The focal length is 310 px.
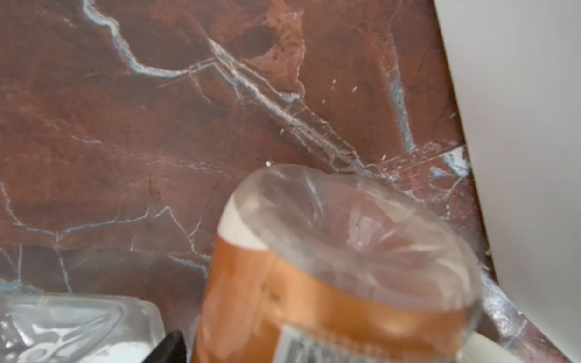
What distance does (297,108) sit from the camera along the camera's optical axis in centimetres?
10.5

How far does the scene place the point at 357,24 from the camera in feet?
0.328

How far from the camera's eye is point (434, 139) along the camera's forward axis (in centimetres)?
10.4

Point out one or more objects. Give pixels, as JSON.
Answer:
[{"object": "brown bottle", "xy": [327, 281]}]

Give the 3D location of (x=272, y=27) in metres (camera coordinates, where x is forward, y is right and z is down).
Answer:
(0.102, -0.006, -0.047)

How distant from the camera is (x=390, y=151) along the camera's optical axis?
10.6cm

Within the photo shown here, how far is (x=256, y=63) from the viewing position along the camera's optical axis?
104 millimetres

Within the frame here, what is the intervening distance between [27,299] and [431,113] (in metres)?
0.158

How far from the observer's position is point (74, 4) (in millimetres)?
104

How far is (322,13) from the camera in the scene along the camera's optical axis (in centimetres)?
10.0

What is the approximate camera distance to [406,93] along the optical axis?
0.102m

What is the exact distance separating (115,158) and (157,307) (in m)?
0.053

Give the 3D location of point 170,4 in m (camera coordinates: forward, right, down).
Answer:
(0.102, -0.039, -0.054)

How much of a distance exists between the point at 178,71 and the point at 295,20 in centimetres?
4.2

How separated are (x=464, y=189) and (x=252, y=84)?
0.079 m
